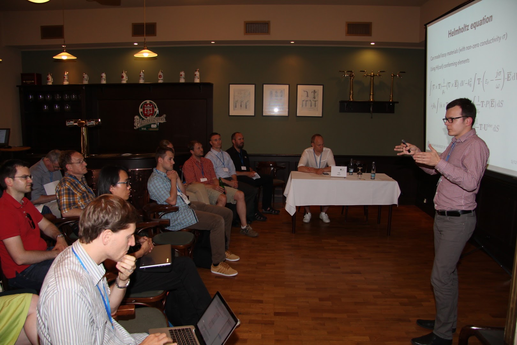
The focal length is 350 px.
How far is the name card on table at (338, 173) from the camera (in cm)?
497.7
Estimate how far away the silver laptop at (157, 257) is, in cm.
251.6
